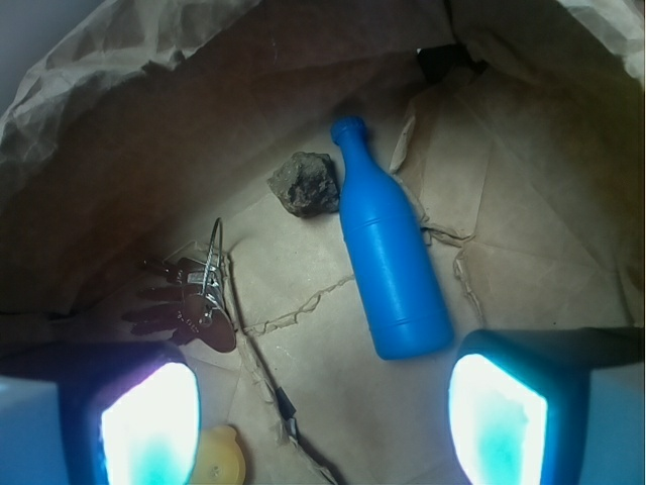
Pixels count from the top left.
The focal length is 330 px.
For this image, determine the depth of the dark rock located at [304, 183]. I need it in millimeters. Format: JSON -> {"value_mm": 144}
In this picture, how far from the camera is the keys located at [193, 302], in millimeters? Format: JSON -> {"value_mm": 171}
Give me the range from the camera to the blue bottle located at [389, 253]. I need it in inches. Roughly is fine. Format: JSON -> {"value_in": 5}
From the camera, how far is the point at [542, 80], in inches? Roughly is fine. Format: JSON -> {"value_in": 4}
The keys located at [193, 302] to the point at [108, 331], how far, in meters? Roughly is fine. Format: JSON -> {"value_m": 0.05}
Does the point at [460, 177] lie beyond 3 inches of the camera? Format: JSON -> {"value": true}
